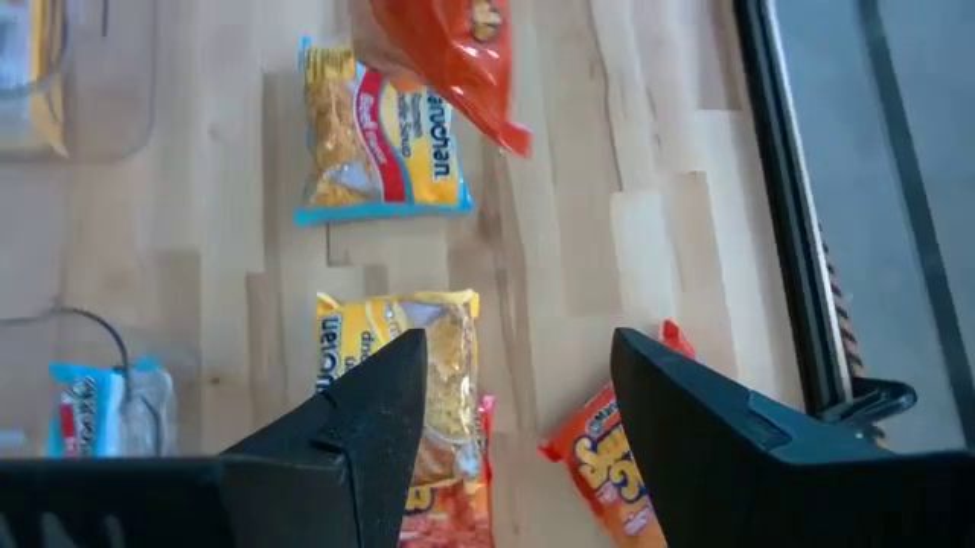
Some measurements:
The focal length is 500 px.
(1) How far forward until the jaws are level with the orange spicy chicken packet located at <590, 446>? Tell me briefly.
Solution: Roughly 6.8 inches.
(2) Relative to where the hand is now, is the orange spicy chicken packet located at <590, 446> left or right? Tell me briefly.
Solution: Easy: right.
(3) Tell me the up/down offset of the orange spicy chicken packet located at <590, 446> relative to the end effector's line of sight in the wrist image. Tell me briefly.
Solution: Jog 6.7 inches down.
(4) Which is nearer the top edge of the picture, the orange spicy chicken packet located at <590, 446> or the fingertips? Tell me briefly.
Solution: The fingertips are nearer the top of the picture than the orange spicy chicken packet located at <590, 446>.
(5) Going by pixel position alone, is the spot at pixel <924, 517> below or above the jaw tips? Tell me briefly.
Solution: The spot at pixel <924, 517> appears below the jaw tips in the image.
